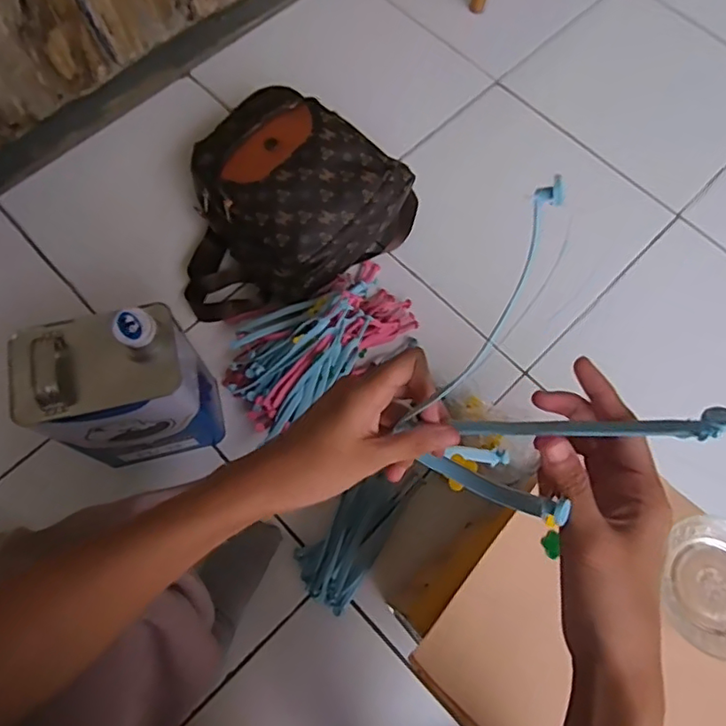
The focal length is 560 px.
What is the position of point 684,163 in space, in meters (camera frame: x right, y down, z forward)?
(0.644, -0.400, 1.141)

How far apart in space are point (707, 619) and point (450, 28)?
106.8cm

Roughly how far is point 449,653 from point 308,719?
29.8 cm

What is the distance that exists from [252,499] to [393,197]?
580 mm

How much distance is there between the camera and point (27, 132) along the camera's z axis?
2.805 feet

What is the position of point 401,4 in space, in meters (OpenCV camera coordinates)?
(0.072, -0.691, 1.077)

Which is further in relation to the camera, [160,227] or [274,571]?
[160,227]

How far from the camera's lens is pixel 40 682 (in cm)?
28.1

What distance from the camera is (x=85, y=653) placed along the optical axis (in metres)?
0.292

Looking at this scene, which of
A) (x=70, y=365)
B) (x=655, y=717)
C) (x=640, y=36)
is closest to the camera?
(x=655, y=717)

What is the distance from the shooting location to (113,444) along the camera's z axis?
0.644m

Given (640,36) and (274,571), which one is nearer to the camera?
(274,571)

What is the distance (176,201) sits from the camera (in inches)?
39.05

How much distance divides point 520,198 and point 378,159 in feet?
1.006

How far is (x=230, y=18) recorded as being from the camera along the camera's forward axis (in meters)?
0.976

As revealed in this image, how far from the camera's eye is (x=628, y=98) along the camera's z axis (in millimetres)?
1131

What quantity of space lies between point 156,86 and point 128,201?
20.1 cm

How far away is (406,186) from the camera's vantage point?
790 mm

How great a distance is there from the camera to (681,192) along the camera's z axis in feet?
3.803

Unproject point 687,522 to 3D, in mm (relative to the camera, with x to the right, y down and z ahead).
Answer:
(288, 142, 509)

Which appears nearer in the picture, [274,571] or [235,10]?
[274,571]

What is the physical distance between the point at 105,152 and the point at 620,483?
944 millimetres

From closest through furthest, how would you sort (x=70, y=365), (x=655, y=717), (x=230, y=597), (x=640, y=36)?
1. (x=655, y=717)
2. (x=70, y=365)
3. (x=230, y=597)
4. (x=640, y=36)
